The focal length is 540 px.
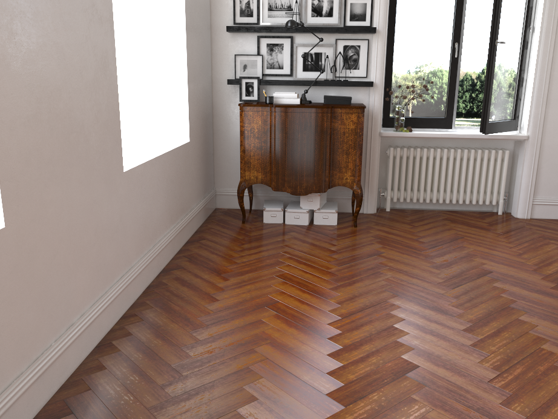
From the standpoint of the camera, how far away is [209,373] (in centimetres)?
273

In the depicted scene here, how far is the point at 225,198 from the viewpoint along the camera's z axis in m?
6.12

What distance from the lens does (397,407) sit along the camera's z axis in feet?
8.06

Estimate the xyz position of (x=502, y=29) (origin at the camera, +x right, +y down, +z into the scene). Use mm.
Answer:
(2200, -1764, 5282)

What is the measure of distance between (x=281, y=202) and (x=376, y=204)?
42.5 inches

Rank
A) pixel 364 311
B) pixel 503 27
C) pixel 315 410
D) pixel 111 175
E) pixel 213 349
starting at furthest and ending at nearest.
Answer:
pixel 503 27, pixel 364 311, pixel 111 175, pixel 213 349, pixel 315 410

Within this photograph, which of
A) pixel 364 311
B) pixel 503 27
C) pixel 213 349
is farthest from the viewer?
pixel 503 27

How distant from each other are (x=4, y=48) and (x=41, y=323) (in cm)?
119

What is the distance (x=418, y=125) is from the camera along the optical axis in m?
5.98

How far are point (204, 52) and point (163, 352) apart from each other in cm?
346

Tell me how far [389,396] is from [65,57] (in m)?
2.25

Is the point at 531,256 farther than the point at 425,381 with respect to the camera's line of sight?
Yes

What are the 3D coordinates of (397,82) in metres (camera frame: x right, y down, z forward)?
(1.30, -1.40, 5.92)

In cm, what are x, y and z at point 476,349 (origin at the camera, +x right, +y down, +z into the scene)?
(112, 79, 299)

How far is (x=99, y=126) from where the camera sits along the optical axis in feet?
9.90

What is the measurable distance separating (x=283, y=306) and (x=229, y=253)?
1182 millimetres

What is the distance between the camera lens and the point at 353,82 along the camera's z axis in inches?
217

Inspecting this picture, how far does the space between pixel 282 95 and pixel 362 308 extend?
2.60 m

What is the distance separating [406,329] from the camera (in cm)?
323

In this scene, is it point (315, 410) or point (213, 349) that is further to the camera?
point (213, 349)

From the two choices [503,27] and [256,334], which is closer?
[256,334]

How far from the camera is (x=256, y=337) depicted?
3116mm

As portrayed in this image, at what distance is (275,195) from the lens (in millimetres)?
6045
